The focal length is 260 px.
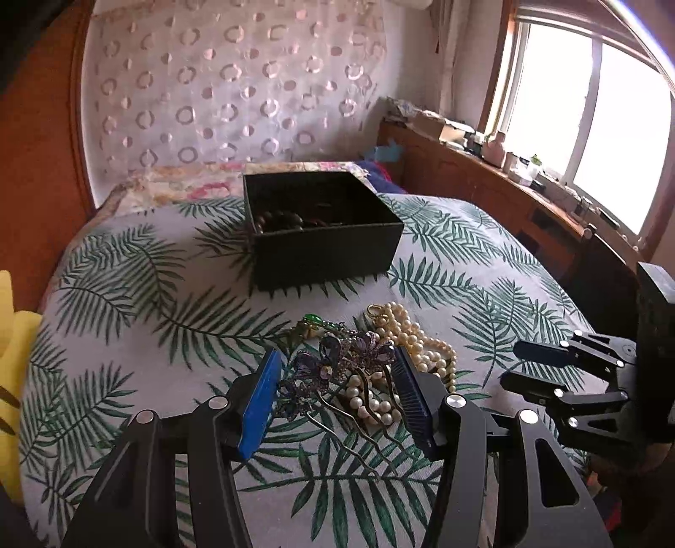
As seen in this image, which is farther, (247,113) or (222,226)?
(247,113)

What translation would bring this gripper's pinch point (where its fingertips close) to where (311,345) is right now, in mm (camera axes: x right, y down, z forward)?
(-18, 7, 52)

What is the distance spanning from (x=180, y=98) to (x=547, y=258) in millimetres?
2462

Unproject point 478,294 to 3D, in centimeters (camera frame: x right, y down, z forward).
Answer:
(15.3, 0.8, 25.3)

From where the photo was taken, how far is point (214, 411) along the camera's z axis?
0.07m

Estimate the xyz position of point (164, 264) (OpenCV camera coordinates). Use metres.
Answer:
(-0.171, -0.022, 0.215)

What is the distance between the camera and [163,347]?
156 mm

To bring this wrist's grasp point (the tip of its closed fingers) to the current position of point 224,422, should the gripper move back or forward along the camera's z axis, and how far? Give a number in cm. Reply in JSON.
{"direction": "back", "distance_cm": 6.4}

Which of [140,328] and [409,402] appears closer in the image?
[409,402]

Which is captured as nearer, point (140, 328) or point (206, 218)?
point (140, 328)

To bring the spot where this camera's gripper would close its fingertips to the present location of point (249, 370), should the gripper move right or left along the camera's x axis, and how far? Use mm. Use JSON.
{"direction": "left", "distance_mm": 58}

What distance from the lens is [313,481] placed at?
0.378ft

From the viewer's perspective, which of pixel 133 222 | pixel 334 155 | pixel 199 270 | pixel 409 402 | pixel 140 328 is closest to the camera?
pixel 409 402

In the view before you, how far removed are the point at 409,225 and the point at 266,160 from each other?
189.4cm

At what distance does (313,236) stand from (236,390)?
132mm

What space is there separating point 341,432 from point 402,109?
2260 mm

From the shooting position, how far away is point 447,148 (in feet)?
4.56

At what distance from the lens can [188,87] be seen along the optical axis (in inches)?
46.46

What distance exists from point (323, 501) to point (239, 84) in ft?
6.90

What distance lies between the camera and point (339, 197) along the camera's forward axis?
0.989 ft

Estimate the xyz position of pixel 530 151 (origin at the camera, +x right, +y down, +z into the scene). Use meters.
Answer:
(1.370, -0.959, 1.261)

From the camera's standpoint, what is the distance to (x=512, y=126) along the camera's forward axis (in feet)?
4.46

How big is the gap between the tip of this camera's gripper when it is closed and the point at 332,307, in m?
0.08

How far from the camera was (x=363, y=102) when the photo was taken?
1.73 meters

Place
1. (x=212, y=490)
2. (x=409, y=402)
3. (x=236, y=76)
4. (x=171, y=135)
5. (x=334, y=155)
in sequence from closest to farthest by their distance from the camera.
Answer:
(x=212, y=490) → (x=409, y=402) → (x=236, y=76) → (x=171, y=135) → (x=334, y=155)

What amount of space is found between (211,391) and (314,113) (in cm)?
210.9

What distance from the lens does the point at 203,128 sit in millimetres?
1452
